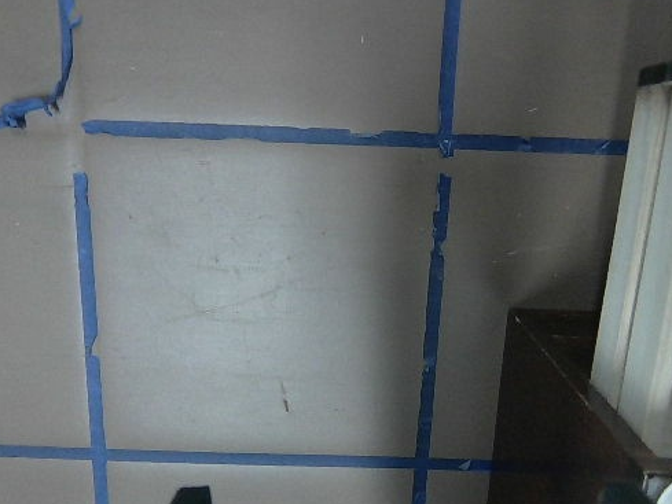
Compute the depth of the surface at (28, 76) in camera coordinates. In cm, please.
It's roughly 41.2 cm from the lens.
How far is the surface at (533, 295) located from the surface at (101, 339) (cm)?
Somewhere around 30.5 cm.
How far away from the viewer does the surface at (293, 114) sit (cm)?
Looks like 41.5 cm.
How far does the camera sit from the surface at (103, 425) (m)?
It's roughly 0.467 m from the lens.
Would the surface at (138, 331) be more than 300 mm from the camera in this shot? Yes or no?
Yes.
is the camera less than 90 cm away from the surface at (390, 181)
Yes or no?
Yes.
